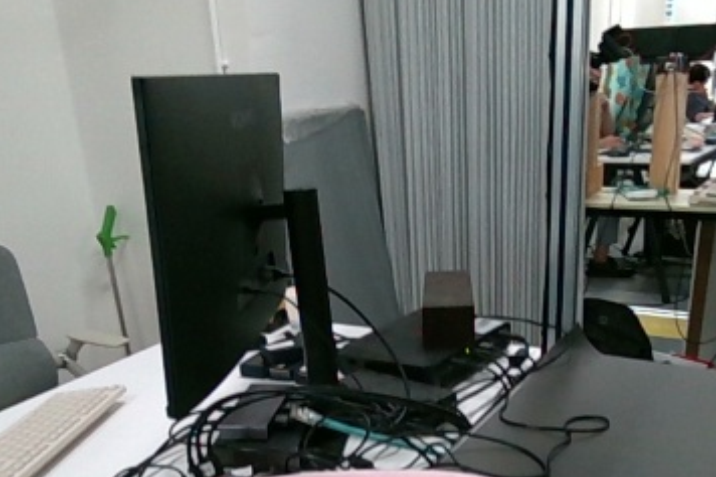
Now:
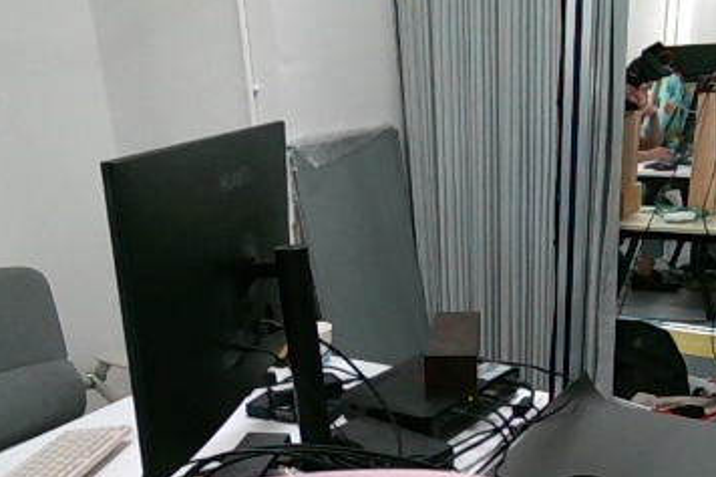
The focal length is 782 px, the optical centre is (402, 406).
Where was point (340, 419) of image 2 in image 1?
[341, 372]
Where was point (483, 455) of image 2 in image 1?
[485, 402]
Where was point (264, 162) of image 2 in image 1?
[266, 107]
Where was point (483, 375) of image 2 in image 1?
[478, 329]
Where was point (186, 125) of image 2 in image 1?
hidden
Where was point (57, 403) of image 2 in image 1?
[27, 383]
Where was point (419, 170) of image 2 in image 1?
[386, 149]
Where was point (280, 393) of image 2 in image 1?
[275, 352]
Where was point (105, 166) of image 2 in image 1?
[136, 80]
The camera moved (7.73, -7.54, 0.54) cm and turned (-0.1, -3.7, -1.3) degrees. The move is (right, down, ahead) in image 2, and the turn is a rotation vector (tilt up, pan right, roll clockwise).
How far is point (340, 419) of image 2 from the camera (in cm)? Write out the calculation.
In image 1: (341, 372)
Lens distortion: small
Corrected for the turn = (341, 372) rotated by (0.1, 3.7, 1.3) degrees = (392, 370)
Disparity in x = 392 − 340 = 52 px
Pixels from centre = 392 − 402 = -10 px
Depth = (focal length × move right − pixels from centre × move ahead) / disparity = (782 × 7.73 − (-10) × 0.54) / 52 = (6044.86 − (-5.4)) / 52 = 6050.26 / 52 = 116.4 cm
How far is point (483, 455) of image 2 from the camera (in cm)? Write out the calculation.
In image 1: (485, 402)
Lens distortion: small
Corrected for the turn = (485, 402) rotated by (0.1, 3.7, 1.3) degrees = (537, 403)
Disparity in x = 537 − 483 = 54 px
Pixels from centre = 537 − 402 = 135 px
Depth = (focal length × move right − pixels from centre × move ahead) / disparity = (782 × 7.73 − 135 × 0.54) / 54 = (6044.86 − 72.9) / 54 = 5971.96 / 54 = 110.6 cm
